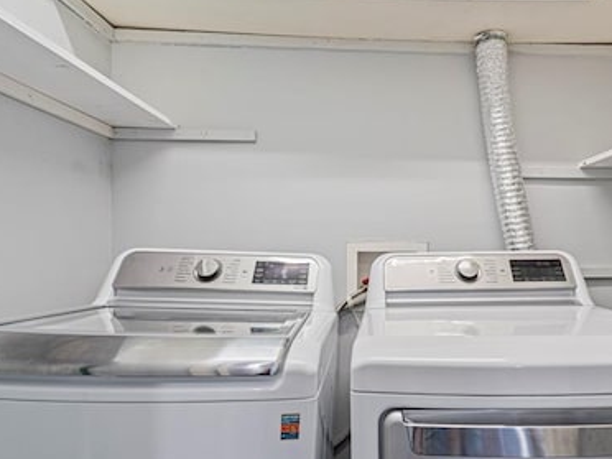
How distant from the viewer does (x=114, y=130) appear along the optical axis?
1926mm

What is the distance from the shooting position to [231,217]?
6.25 feet

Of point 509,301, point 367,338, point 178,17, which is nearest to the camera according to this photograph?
point 367,338

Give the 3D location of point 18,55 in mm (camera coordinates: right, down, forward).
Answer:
(-589, -363, 1219)

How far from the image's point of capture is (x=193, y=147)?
6.30ft

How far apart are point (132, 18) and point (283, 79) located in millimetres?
507

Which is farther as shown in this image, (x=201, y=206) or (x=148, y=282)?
(x=201, y=206)

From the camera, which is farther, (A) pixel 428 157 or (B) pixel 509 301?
(A) pixel 428 157

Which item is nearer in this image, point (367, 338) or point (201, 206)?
point (367, 338)

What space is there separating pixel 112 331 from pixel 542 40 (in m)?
1.61

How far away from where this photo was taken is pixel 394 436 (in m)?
0.79

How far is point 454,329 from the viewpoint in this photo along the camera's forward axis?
1003 mm

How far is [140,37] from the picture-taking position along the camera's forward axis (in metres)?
1.92

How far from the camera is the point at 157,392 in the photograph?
0.85m

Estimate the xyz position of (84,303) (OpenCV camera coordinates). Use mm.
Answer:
(-680, 236, 1757)

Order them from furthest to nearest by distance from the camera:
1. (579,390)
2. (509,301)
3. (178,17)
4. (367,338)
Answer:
(178,17)
(509,301)
(367,338)
(579,390)

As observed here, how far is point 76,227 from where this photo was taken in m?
1.71

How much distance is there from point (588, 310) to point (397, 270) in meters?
0.54

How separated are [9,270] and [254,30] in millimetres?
1041

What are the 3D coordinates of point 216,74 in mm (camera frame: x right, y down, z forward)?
(-299, -536, 1918)

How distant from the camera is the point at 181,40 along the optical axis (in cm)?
191

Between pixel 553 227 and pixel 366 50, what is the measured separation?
93 cm

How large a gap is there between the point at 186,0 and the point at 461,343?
1.32m
